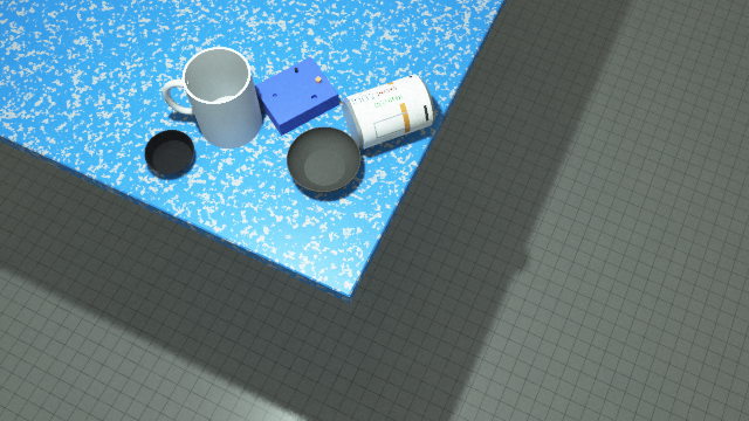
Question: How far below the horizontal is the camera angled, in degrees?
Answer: 65°

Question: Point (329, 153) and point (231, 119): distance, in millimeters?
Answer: 144 millimeters

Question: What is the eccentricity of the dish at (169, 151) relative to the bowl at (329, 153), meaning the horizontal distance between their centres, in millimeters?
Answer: 211 millimeters

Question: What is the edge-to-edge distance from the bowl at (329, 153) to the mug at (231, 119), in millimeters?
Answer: 60 millimeters

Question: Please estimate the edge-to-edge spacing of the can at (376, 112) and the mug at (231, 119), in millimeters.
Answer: 115 millimeters

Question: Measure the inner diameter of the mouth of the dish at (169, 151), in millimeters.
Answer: 65 millimeters

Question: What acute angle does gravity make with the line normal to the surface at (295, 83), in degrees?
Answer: 0°

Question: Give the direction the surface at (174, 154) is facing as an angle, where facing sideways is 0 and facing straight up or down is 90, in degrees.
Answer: 90°

